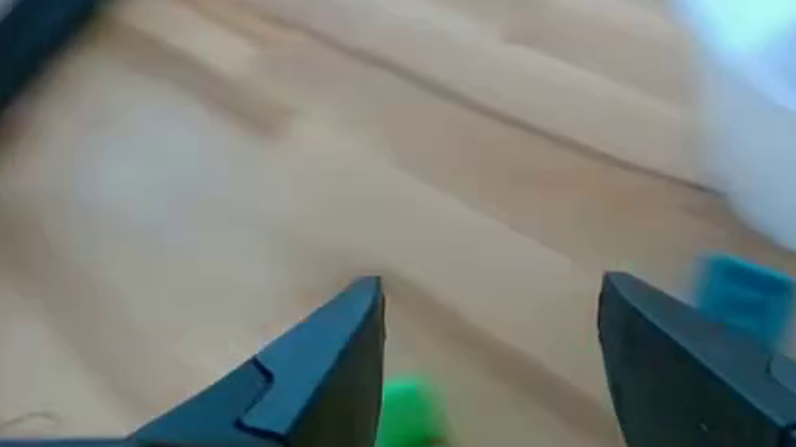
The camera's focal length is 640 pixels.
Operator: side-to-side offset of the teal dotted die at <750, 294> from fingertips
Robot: Right by 9.7 cm
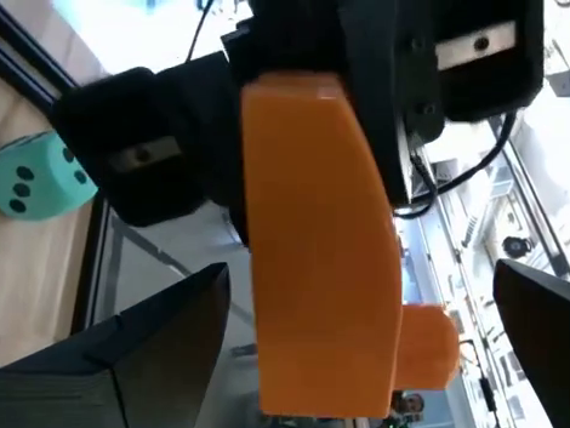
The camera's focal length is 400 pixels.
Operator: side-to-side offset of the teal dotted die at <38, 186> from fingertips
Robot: Left by 32.3 cm
